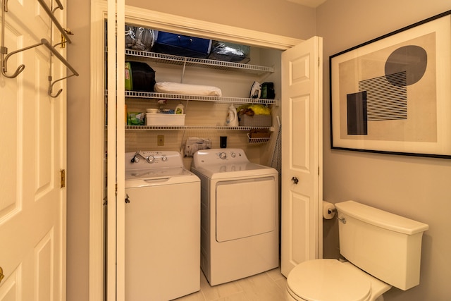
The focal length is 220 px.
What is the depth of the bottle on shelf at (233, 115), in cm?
266.3
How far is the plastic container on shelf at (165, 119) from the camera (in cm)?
220.7
